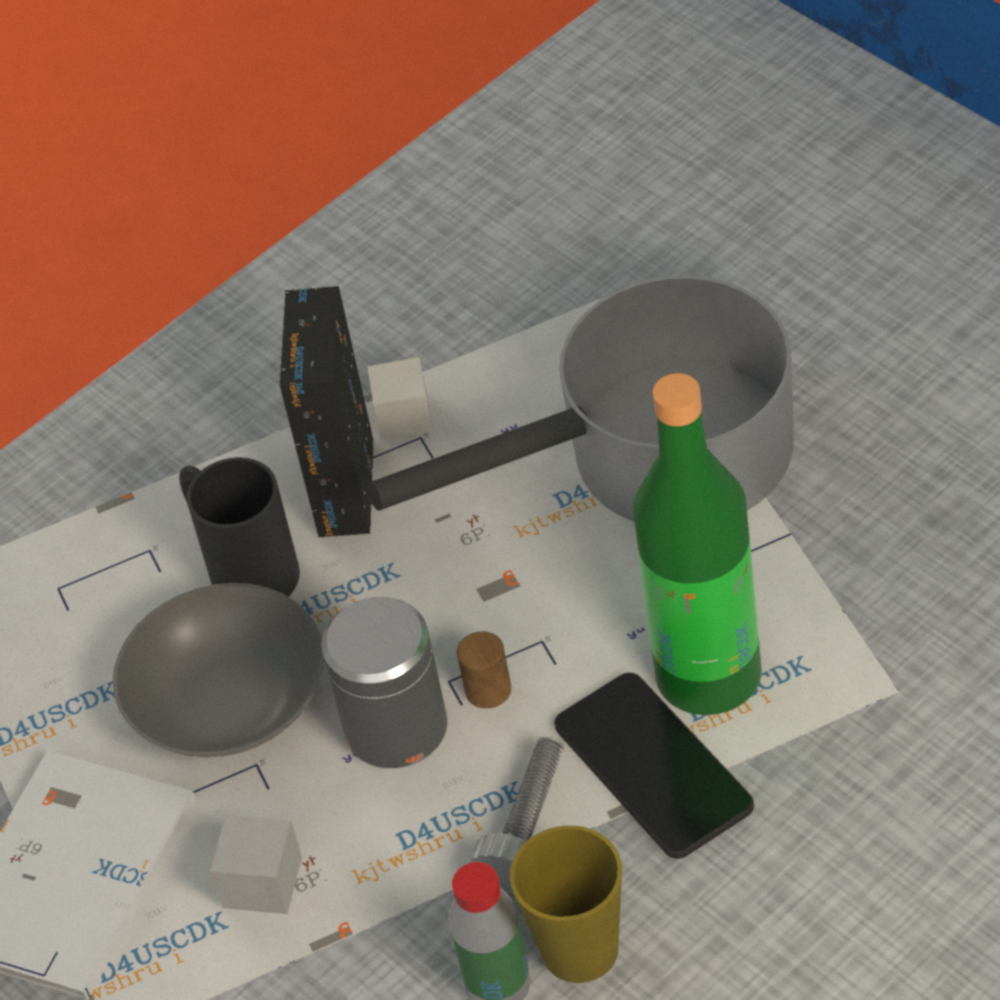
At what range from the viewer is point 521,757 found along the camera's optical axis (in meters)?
2.250

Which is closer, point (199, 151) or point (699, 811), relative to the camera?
point (699, 811)

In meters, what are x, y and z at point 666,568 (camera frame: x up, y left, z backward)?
(-0.046, -0.111, -2.135)

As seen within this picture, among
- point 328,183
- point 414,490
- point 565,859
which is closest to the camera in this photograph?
point 565,859

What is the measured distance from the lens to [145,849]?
222.4 cm

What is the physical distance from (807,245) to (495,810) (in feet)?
1.892

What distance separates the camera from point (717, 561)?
2127 mm

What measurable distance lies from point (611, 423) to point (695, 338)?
0.092 metres

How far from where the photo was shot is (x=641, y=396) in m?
2.447

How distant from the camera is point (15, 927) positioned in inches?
86.41

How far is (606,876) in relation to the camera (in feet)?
6.916

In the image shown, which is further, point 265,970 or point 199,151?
point 199,151

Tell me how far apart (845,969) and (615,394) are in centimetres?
53.6

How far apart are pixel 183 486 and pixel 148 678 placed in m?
0.151

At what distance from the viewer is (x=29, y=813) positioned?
2255 millimetres

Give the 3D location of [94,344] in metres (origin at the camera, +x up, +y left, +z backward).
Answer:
(0.166, 0.433, -3.425)

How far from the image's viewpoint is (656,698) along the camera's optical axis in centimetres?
225.8
